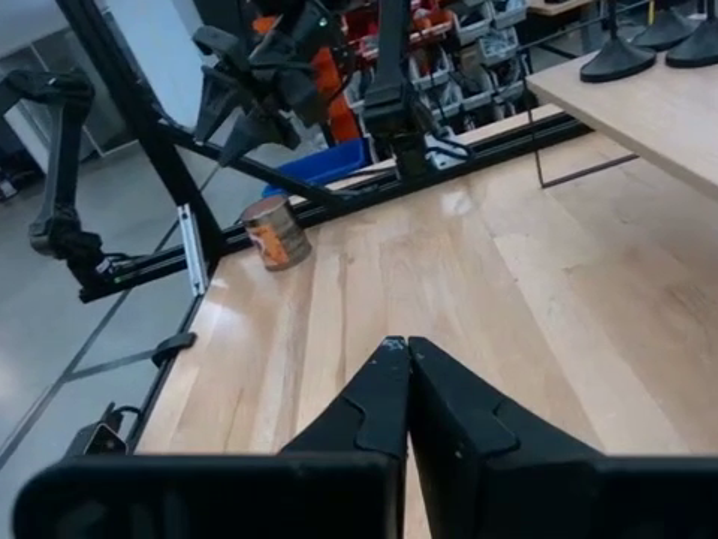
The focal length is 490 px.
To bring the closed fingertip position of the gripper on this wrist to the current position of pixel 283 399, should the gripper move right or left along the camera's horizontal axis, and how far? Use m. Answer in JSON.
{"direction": "left", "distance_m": 0.085}

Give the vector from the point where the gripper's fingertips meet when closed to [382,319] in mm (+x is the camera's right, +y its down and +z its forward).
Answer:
(15, 35, 421)

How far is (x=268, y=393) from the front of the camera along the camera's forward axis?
0.494 metres

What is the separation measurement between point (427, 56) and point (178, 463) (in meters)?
2.457

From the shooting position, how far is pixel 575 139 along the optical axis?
73.3 cm

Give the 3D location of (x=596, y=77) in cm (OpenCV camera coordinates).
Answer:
(23.2, -18.8, 47.3)

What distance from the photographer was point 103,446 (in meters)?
0.458

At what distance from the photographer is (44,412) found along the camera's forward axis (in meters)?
2.399

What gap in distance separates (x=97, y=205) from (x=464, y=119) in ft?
13.045

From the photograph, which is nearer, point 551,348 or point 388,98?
point 551,348

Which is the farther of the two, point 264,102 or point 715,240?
point 264,102

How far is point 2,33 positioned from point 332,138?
373.7 cm

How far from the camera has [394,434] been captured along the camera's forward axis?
6.3cm

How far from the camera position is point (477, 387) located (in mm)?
79

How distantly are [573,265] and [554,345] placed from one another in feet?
0.377

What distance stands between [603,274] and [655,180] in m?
0.187

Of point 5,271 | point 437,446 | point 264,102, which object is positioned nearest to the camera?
point 437,446

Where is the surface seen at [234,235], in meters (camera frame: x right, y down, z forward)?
(-0.222, -0.060, 0.860)

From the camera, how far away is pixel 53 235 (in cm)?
80.0

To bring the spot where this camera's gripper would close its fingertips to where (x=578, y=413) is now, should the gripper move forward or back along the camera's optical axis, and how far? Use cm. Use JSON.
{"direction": "forward", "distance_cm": 24.3}

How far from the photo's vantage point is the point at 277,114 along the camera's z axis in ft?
1.851

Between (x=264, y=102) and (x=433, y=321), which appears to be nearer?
(x=433, y=321)

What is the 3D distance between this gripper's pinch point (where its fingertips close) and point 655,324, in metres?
0.369

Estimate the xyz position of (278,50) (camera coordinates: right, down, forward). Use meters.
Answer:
(-0.088, -0.241, 0.531)

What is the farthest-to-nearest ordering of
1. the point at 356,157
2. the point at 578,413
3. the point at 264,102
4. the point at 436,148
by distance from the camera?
the point at 356,157
the point at 436,148
the point at 264,102
the point at 578,413

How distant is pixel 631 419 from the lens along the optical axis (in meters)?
0.333

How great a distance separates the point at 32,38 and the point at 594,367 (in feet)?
18.975
